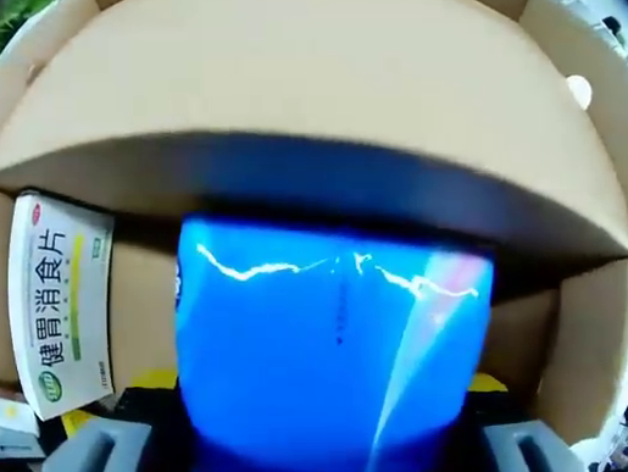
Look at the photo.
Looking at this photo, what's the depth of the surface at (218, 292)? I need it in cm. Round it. 6
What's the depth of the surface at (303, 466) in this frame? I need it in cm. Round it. 5
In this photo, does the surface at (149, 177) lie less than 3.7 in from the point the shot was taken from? yes
